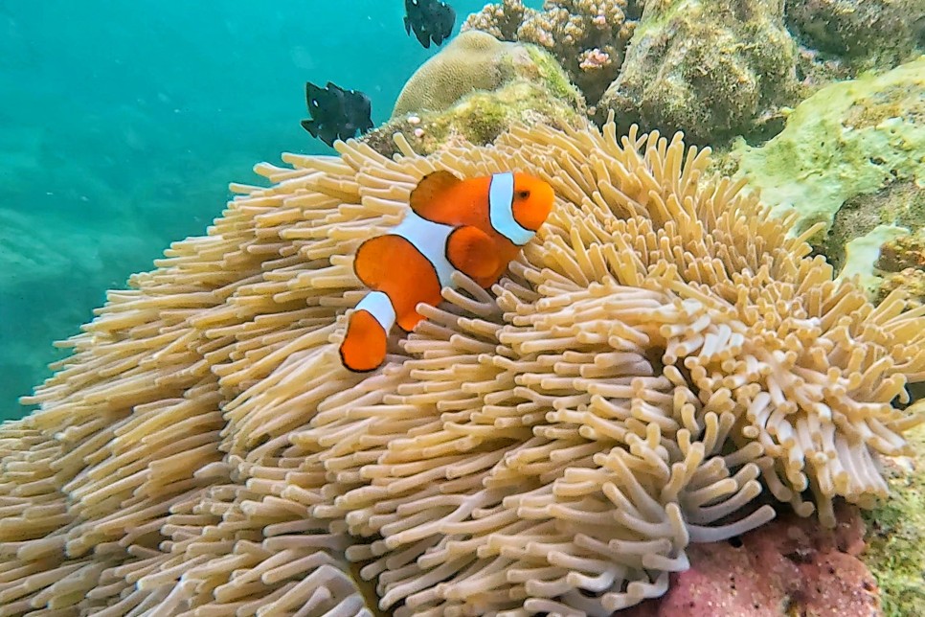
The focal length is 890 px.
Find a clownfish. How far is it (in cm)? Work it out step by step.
Pixel: (439, 251)
Opposite edges: (340, 347), (531, 176)
Size in the image = √((531 − 340)² + (347 − 176)²) = 256 px
True size ≈ 7.6 cm
Distance = focal length × true size ÷ size in the image = 890 × 7.6 ÷ 256 = 26.4 cm
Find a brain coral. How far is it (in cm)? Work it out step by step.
Pixel: (460, 72)
Opposite edges: (392, 110), (521, 45)
Size in the image = √((521 − 392)² + (110 − 45)²) = 144 px
True size ≈ 8.3 cm
Distance = focal length × true size ÷ size in the image = 890 × 8.3 ÷ 144 = 51.3 cm
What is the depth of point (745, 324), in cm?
24.4
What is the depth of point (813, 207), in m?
0.355
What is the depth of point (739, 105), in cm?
42.3
